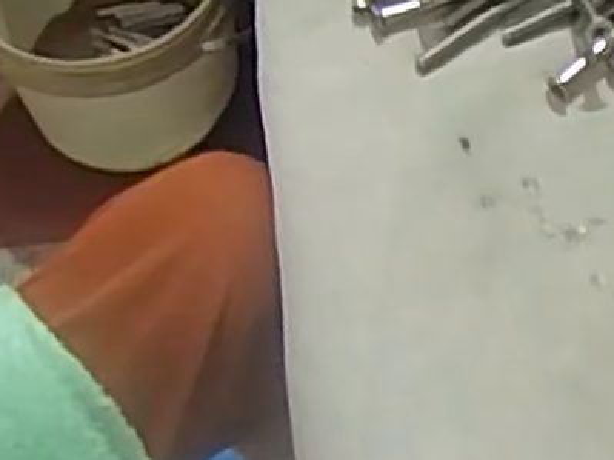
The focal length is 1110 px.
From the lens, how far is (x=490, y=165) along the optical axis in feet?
1.548

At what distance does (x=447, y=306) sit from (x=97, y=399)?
0.489 feet

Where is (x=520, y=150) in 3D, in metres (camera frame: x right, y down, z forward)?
(0.092, -0.035, 0.475)

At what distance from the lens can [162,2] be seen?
3.624 feet

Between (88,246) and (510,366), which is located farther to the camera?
(88,246)

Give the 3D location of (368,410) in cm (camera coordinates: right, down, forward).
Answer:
(2.4, 7.0, 43.2)

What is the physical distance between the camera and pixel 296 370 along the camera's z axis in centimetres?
44.4

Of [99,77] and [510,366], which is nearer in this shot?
[510,366]

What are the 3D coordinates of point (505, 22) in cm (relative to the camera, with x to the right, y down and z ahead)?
(9.1, -9.5, 50.0)

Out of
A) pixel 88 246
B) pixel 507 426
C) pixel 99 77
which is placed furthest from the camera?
pixel 99 77

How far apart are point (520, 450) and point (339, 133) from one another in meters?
0.157

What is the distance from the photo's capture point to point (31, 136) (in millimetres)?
1046

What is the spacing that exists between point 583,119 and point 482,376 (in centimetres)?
12.9

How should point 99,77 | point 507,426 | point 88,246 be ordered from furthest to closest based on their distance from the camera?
point 99,77
point 88,246
point 507,426

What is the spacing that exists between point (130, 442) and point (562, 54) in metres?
0.254

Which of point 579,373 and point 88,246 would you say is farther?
point 88,246

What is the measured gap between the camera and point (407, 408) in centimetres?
43.1

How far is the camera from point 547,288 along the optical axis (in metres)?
0.447

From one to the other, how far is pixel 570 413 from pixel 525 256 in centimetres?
6.7

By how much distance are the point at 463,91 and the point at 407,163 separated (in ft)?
0.152

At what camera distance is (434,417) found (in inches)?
16.89

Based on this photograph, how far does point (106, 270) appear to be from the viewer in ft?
1.564

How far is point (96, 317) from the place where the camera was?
1.546 ft
